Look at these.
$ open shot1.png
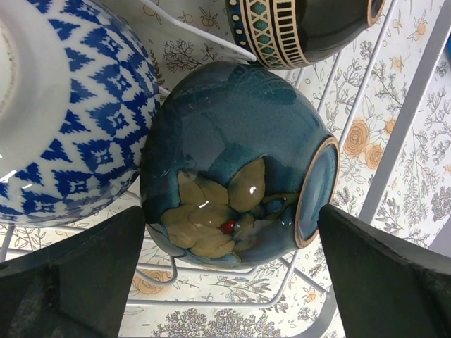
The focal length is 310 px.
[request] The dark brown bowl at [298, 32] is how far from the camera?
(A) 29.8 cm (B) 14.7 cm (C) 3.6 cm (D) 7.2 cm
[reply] B
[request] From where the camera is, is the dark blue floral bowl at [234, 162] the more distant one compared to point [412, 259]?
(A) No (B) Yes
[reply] B
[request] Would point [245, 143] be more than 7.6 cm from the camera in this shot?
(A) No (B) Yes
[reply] B
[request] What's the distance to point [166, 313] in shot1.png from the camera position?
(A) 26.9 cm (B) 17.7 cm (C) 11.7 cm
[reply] A
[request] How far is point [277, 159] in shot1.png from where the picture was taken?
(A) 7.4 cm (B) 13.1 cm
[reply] B
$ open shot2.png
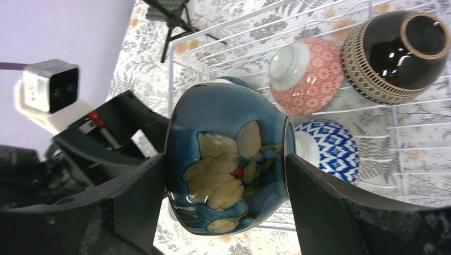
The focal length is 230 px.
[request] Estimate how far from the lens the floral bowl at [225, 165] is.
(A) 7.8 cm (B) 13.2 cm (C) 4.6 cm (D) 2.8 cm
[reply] B
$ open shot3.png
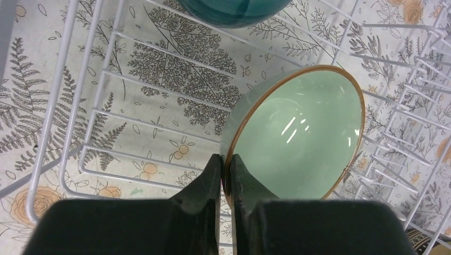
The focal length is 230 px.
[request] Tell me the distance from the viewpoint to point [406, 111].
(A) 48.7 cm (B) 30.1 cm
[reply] B
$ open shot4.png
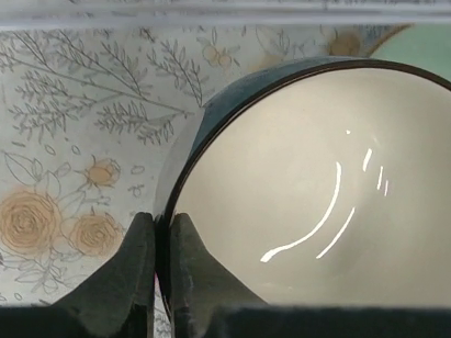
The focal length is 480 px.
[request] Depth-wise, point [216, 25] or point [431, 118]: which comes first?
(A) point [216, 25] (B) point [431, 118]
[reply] B
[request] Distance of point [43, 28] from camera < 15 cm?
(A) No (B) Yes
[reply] A
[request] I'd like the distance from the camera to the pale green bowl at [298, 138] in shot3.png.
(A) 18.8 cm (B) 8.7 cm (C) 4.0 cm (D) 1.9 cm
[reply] A
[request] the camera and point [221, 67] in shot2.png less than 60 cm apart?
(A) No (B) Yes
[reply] B
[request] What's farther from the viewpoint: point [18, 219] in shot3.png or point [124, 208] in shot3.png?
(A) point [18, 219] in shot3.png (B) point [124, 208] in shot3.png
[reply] A
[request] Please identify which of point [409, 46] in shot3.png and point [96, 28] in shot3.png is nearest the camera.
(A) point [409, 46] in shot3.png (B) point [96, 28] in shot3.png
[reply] B
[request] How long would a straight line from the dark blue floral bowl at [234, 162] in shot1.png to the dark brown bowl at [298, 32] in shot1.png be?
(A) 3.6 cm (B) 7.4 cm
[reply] B
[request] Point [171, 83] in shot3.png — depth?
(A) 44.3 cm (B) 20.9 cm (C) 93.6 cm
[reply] B
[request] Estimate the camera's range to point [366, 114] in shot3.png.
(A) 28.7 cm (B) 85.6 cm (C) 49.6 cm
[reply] A
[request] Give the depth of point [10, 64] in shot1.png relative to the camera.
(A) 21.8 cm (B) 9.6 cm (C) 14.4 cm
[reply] B
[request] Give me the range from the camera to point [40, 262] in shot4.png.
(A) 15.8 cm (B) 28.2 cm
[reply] B
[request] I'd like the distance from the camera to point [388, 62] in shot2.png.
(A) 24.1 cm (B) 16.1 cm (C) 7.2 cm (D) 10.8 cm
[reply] A
